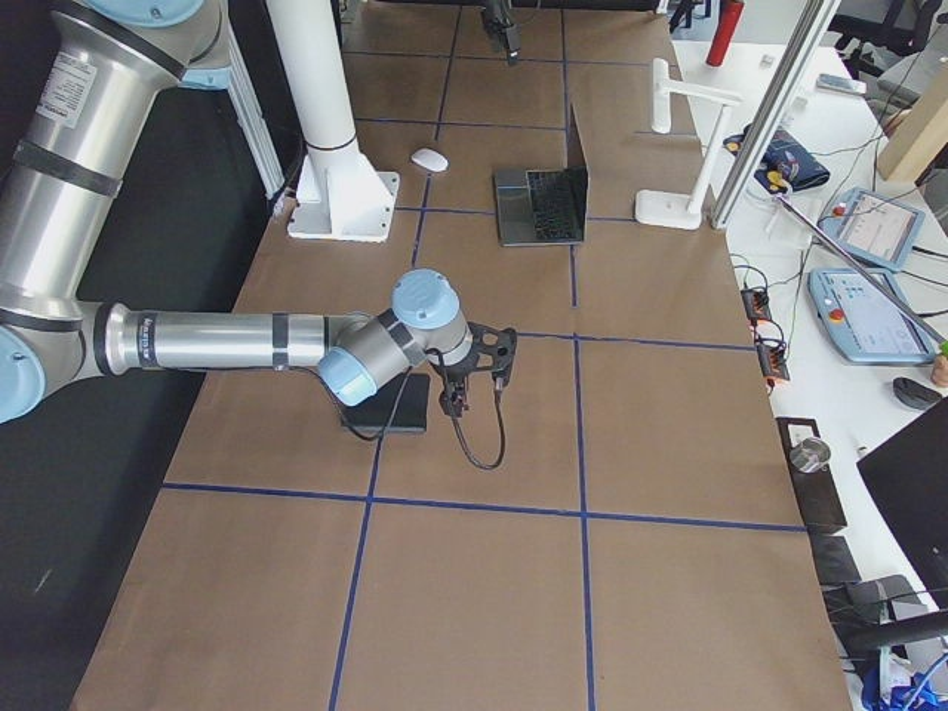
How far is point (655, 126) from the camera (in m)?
1.138
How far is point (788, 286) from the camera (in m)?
1.465
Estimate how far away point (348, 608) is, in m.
0.917
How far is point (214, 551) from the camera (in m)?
0.975
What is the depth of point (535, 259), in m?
1.382
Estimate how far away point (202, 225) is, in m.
1.279
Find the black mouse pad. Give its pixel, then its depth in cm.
(411, 411), 112.7 cm
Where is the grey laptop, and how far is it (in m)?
(550, 205), 1.495 m
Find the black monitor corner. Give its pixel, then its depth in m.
(907, 474), 0.899 m
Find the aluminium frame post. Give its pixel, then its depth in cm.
(812, 24), 102.1 cm
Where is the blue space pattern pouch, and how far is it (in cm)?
(785, 165), 171.9 cm
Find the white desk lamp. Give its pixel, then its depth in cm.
(652, 209), 145.4 cm
